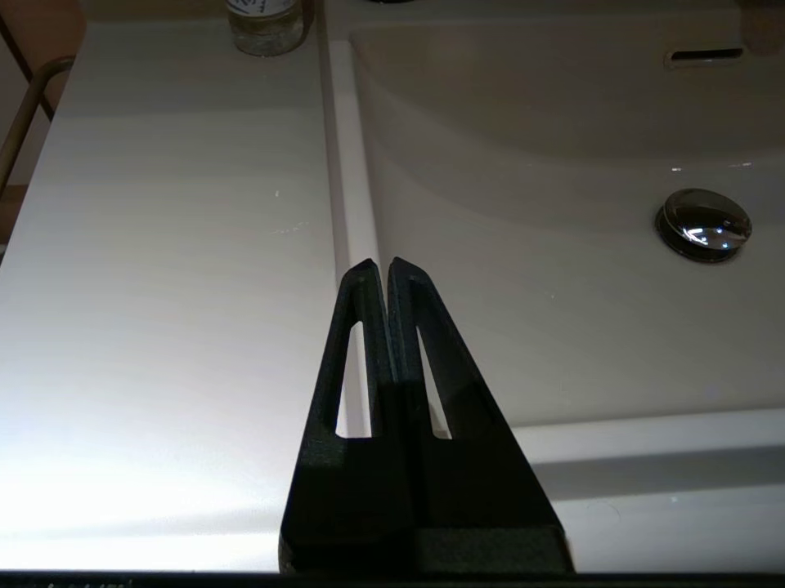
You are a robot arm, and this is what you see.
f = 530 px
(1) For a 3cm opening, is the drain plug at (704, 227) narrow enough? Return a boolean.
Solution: false
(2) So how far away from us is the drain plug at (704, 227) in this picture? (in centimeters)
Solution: It's about 41.8cm away.
